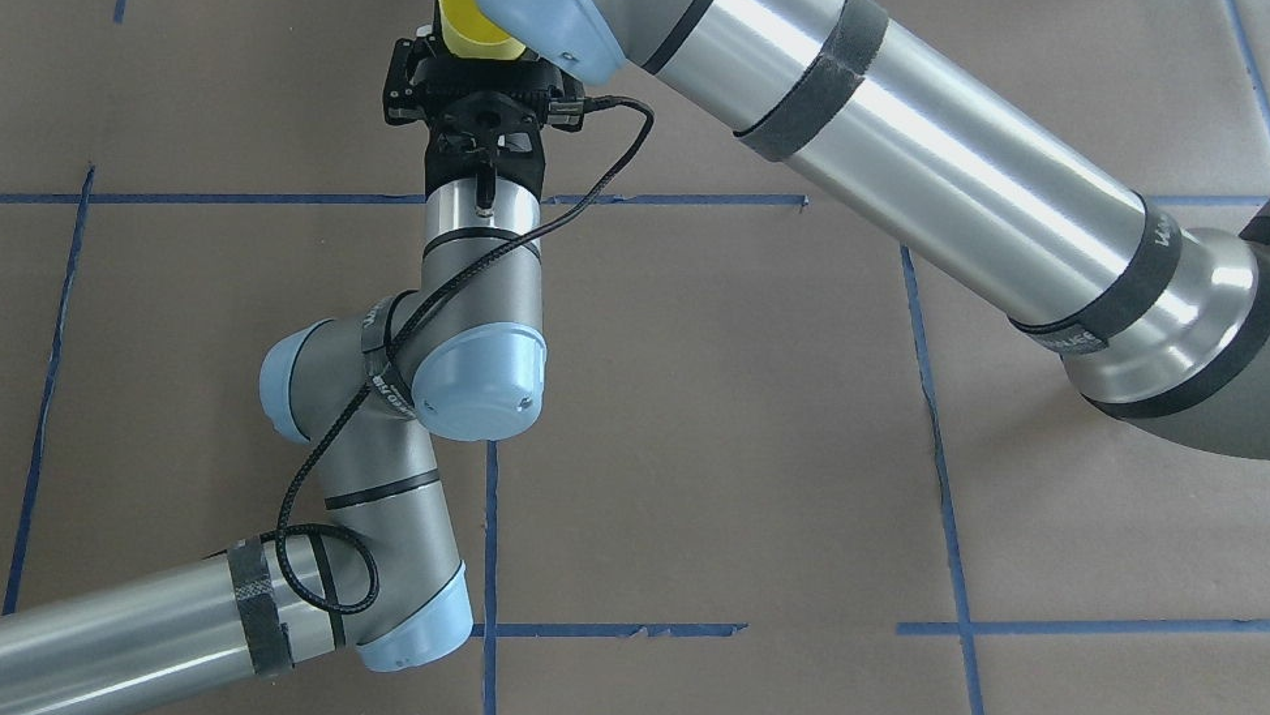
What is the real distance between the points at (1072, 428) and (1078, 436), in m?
0.008
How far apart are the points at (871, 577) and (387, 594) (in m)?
0.445
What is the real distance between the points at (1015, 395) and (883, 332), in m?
0.126
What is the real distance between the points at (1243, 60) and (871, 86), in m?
0.882
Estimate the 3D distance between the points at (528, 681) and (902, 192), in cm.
52.2
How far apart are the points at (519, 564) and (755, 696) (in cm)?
21.7
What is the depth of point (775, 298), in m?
0.863
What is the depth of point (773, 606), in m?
0.764
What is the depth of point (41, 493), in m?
0.792
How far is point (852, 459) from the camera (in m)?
0.811
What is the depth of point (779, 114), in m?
0.384
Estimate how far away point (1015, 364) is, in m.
0.840
